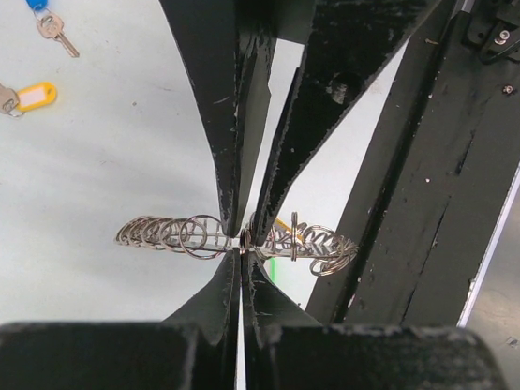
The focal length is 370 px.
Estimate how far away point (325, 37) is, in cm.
7.9
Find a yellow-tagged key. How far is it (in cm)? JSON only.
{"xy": [40, 95], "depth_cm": 37.6}
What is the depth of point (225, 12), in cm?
8.1
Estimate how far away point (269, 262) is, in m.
0.391
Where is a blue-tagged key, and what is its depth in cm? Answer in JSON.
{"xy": [37, 6], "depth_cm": 37.8}
